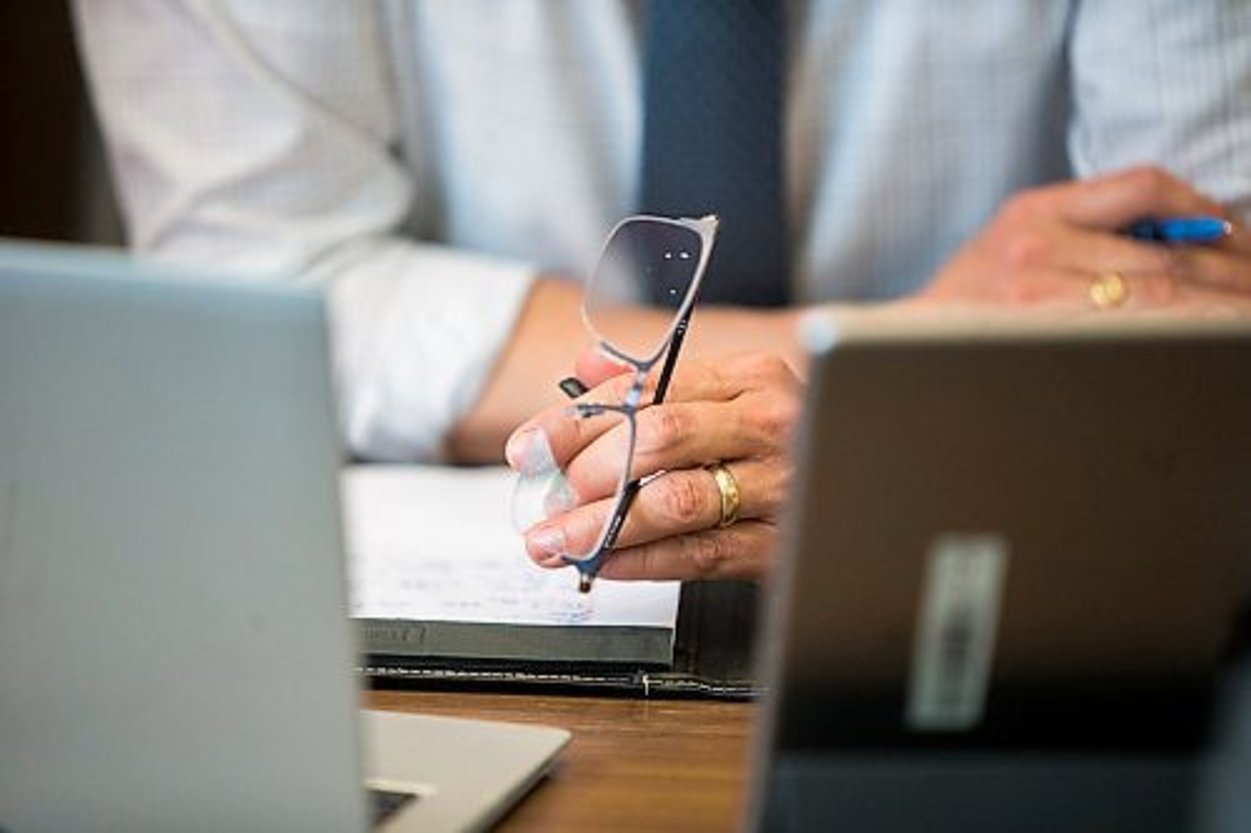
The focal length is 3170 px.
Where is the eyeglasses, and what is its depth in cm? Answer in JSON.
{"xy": [629, 346], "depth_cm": 107.0}
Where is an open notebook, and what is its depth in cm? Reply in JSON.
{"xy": [509, 601], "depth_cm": 110.2}
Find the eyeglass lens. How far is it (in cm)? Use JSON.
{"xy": [641, 273], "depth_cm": 106.4}
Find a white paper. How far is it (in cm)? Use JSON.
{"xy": [469, 556], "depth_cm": 115.9}
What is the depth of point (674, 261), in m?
1.057
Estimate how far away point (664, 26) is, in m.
1.445
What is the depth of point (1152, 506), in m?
0.842
